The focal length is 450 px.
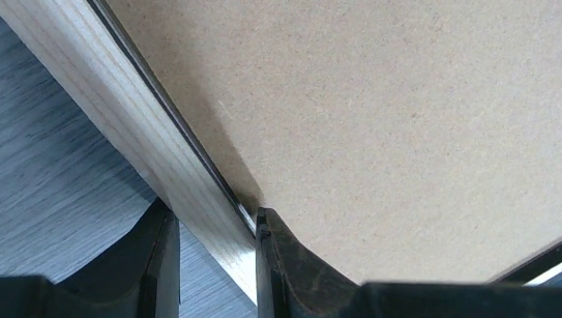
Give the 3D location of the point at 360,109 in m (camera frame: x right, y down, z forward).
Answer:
(0.026, -0.016, 0.152)

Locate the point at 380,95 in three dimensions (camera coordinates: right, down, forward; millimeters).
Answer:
(32, -21, 152)

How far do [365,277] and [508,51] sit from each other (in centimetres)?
12.3

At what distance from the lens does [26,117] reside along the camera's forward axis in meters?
0.11

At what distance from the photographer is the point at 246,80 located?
126mm

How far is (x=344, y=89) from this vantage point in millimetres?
143

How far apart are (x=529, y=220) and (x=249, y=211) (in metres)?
0.18

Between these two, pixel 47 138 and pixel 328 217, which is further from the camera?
pixel 328 217

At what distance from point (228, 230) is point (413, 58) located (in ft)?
0.27

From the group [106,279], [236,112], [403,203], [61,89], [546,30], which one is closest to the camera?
[106,279]

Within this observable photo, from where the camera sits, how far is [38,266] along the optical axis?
14.0 cm

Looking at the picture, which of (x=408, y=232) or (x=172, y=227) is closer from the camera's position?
(x=172, y=227)

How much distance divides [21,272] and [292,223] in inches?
3.88

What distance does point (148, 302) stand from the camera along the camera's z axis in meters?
0.07

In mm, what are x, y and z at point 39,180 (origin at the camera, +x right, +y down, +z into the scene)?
(-69, 6, 120)

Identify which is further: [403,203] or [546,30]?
[403,203]

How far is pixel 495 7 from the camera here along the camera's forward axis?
5.82 inches

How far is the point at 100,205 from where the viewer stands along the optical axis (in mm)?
136

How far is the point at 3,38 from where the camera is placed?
0.309 feet

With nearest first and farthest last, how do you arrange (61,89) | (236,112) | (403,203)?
(61,89) → (236,112) → (403,203)

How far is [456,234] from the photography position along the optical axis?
238mm

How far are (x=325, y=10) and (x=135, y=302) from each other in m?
0.09

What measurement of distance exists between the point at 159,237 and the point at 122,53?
0.04 metres
